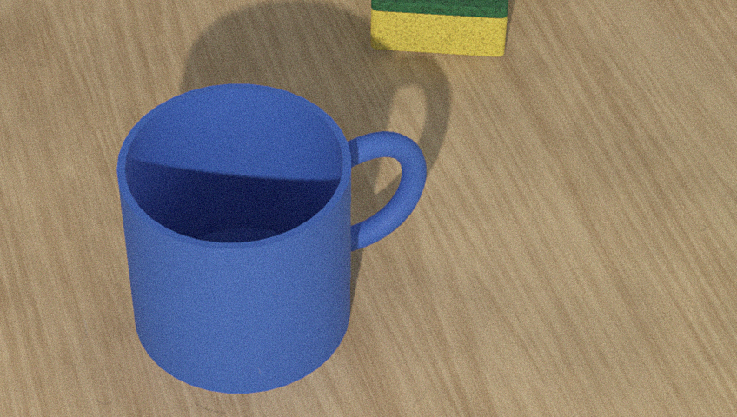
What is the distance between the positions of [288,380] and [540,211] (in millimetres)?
139

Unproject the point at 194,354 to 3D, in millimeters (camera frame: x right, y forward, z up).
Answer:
(-66, 723, -55)

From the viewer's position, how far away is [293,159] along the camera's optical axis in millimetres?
753

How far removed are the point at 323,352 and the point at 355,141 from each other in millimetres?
83

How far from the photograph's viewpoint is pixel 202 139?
0.749 meters

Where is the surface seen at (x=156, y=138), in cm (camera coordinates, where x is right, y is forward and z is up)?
(-8.1, 73.2, 2.7)

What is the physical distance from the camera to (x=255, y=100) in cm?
73.7

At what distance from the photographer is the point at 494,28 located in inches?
33.71

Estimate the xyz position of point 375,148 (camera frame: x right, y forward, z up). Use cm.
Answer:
(0.2, 72.9, 2.3)

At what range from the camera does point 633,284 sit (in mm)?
777

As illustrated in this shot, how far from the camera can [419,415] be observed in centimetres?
72.9

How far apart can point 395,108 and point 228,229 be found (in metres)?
0.105

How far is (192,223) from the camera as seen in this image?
0.779 metres

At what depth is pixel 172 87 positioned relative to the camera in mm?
855

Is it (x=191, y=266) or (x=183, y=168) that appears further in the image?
(x=183, y=168)

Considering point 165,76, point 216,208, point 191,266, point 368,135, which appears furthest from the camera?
point 165,76

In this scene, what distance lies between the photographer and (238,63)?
0.866 m

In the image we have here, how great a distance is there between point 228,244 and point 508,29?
10.01 inches

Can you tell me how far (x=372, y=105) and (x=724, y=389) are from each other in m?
0.208

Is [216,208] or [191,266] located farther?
[216,208]

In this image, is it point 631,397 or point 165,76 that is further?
point 165,76

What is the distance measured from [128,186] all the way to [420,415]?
0.140 metres

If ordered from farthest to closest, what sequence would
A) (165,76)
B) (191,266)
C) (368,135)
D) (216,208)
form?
1. (165,76)
2. (216,208)
3. (368,135)
4. (191,266)
